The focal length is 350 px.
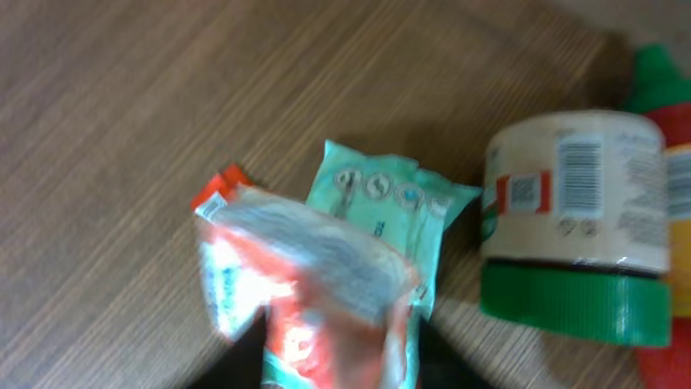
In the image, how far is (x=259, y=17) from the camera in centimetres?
22.4

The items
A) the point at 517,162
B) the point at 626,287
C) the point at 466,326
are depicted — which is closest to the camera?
the point at 626,287

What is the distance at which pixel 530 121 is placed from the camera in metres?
0.15

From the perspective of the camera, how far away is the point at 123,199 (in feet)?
0.67

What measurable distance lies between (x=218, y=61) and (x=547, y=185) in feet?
0.64

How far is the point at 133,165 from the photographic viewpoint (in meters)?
0.21

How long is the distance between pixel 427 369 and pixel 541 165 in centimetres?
10.9

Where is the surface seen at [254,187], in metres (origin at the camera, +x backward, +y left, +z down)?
(-0.201, 0.050, -0.003)

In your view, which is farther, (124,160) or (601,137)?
(124,160)

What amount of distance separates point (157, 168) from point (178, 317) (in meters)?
0.09

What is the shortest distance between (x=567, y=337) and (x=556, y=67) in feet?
0.50

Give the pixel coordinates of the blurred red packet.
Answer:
(302,282)

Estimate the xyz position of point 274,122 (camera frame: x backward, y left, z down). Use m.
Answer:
(-0.209, 0.040, -0.042)

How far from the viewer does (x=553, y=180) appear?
0.14 metres

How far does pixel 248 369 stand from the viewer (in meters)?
0.06

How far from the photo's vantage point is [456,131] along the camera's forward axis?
0.662 ft

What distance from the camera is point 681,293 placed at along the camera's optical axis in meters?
0.14

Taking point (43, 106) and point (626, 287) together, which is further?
point (43, 106)
